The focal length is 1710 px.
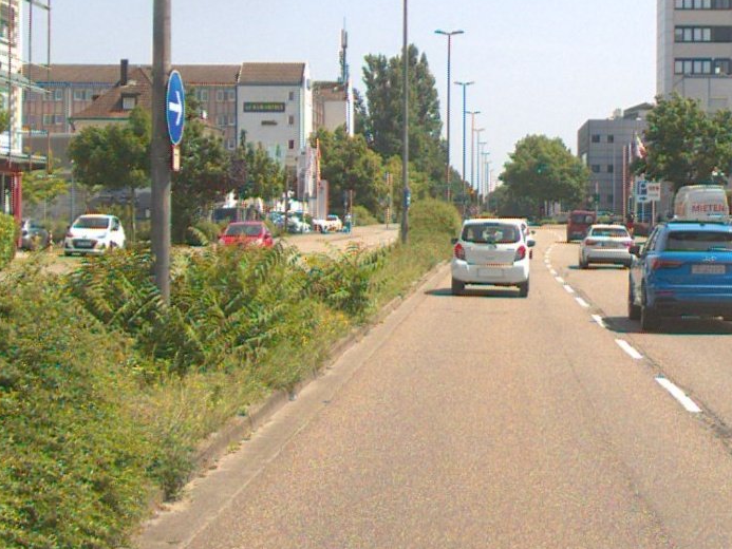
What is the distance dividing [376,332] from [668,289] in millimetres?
4290

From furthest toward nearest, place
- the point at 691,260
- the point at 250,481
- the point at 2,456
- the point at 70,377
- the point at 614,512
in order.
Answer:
the point at 691,260 → the point at 250,481 → the point at 614,512 → the point at 70,377 → the point at 2,456

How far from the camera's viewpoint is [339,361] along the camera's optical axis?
18851 millimetres

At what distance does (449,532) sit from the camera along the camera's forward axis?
871cm

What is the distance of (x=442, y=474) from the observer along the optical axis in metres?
10.8

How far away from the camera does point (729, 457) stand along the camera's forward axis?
1168 centimetres

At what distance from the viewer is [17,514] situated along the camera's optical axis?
6009 mm

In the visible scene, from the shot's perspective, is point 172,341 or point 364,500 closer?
point 364,500

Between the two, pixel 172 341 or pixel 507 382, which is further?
pixel 507 382

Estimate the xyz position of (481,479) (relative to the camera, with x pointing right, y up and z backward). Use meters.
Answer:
(0.72, -1.22, -10.58)

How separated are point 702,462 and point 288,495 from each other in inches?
122

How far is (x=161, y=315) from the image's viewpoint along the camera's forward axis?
14.1 m

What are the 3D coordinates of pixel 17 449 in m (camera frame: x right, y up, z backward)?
(-1.25, -0.60, -6.29)

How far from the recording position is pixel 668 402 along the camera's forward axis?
15.2 meters

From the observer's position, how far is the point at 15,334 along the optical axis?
6.76 meters

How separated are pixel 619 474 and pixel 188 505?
2943 mm

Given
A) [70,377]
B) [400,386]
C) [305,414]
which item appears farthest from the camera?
[400,386]

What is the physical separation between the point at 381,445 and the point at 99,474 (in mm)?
5326

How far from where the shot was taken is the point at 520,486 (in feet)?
33.8

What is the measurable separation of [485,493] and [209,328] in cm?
450

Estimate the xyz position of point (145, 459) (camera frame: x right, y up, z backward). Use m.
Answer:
(-1.02, -0.82, -8.09)

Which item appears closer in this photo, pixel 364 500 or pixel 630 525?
pixel 630 525

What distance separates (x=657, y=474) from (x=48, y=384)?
5.23 m
